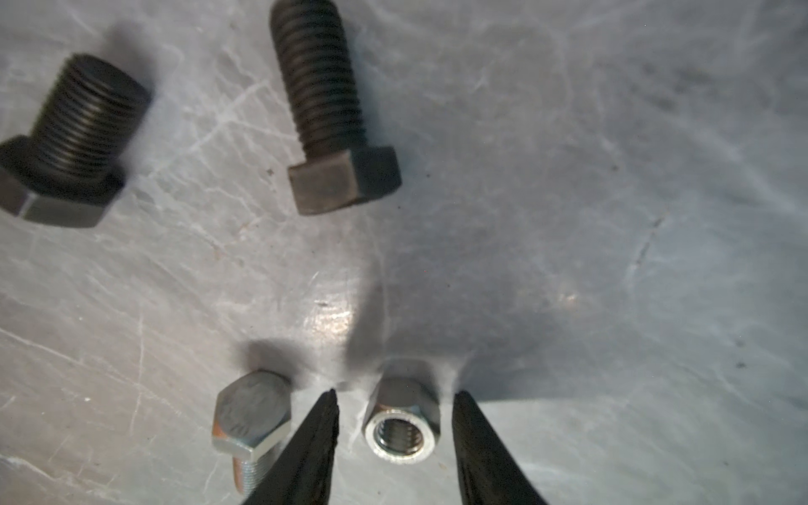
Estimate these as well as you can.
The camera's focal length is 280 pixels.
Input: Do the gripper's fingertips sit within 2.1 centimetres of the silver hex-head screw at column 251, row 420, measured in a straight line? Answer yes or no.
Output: No
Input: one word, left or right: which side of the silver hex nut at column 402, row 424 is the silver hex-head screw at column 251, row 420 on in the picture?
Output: Left
